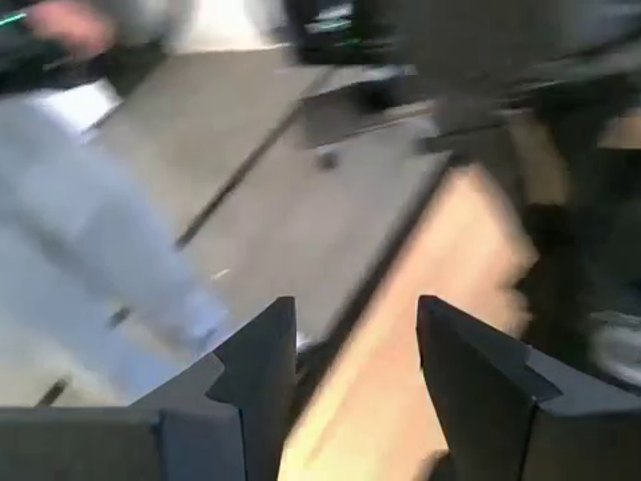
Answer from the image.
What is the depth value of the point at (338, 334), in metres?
I'd estimate 0.285 metres.

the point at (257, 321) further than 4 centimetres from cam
yes

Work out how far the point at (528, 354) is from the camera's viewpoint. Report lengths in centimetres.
Its depth is about 7.2 centimetres.

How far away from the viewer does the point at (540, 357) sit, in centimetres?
Approximately 7.1 centimetres.

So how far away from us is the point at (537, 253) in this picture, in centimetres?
Maybe 17.6 centimetres.

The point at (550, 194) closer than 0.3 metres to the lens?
yes

